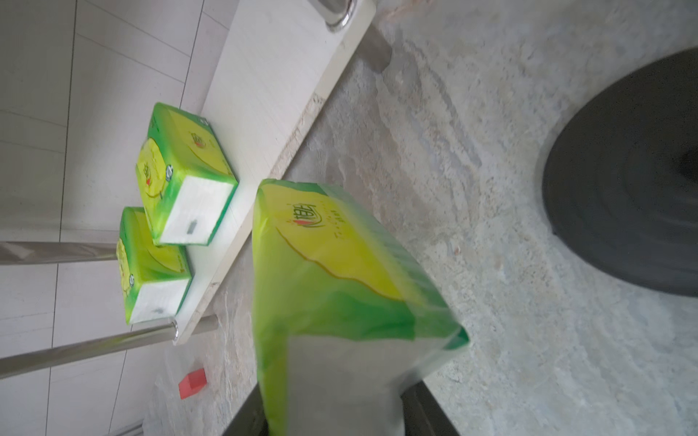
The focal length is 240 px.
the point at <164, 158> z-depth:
252 millimetres
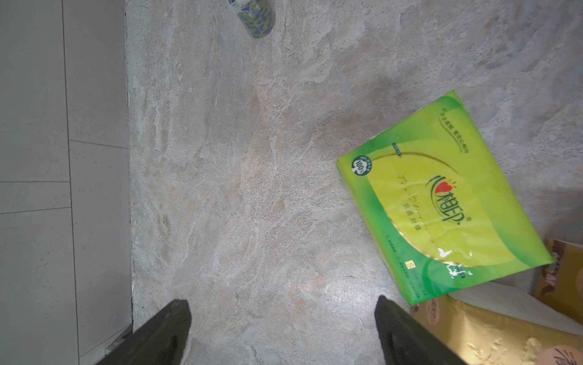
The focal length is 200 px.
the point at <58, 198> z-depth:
300 millimetres
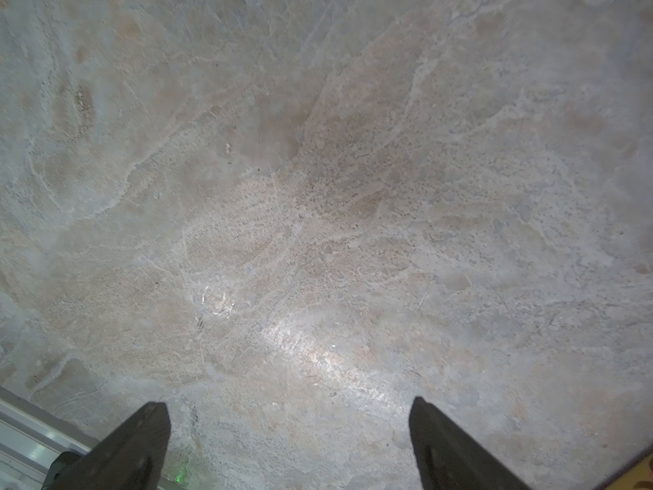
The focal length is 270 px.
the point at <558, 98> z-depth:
170 millimetres
